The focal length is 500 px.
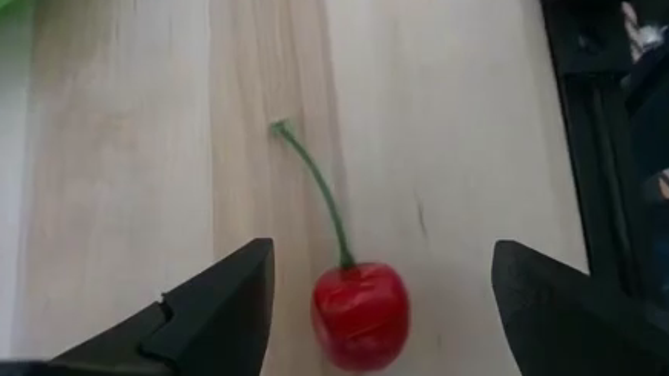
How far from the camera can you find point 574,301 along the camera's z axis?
76mm

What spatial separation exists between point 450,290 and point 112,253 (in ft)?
0.271

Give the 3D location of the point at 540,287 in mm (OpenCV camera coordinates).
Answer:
(35, 17, 85)

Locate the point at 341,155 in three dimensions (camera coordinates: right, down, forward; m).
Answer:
(0.002, -0.008, 0.129)

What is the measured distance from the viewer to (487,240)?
0.130 metres

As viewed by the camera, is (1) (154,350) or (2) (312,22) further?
(2) (312,22)

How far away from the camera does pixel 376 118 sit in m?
0.132

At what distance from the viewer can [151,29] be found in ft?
0.423

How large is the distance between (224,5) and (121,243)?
0.067 meters

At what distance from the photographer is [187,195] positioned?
0.122m

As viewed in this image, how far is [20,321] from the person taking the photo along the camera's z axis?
11.2 centimetres

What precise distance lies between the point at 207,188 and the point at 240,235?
0.56 inches

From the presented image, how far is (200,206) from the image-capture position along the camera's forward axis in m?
0.122

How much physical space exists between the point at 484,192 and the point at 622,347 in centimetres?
7.0

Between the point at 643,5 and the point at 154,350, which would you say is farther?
the point at 643,5

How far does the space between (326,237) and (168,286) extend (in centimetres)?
3.9

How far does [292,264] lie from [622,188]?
0.302ft

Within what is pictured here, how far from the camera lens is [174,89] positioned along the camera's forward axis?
0.415ft

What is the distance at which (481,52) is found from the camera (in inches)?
5.54

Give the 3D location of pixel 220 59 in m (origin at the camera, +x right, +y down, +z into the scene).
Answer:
(-0.030, -0.034, 0.130)
